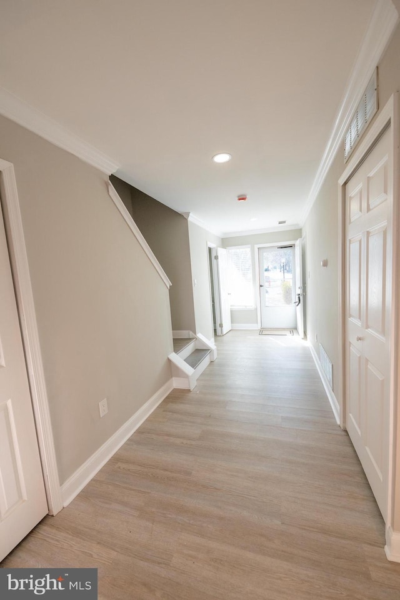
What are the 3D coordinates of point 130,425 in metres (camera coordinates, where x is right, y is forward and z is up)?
(-0.63, 2.32, -1.14)

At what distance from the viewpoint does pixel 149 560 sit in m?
1.27

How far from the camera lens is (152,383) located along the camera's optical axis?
9.10 ft

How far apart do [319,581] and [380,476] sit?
582 mm

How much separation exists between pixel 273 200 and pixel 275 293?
108 inches

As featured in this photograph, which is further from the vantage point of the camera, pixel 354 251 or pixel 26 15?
pixel 354 251

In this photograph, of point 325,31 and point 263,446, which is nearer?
point 325,31

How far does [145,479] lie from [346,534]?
4.03 feet

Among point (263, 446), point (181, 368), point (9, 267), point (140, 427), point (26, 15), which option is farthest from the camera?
point (181, 368)

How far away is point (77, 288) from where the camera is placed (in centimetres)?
178

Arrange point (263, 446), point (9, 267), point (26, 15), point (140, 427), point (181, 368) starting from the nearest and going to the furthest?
point (26, 15), point (9, 267), point (263, 446), point (140, 427), point (181, 368)

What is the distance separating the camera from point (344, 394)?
2.09m

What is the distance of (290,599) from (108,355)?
1704 millimetres

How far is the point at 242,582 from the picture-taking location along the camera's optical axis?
1153mm

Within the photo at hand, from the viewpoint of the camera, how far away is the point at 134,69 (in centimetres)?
124

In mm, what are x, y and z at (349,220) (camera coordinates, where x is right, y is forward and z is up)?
(1074, 1848, 570)

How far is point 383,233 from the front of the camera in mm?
1223

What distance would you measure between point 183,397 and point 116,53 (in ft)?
9.52

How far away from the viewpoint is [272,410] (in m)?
2.56

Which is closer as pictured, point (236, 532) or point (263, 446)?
point (236, 532)

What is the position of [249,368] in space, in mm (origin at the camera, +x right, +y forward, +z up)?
(722, 3725, -994)

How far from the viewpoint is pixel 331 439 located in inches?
81.7

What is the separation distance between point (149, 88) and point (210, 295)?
3.72 m
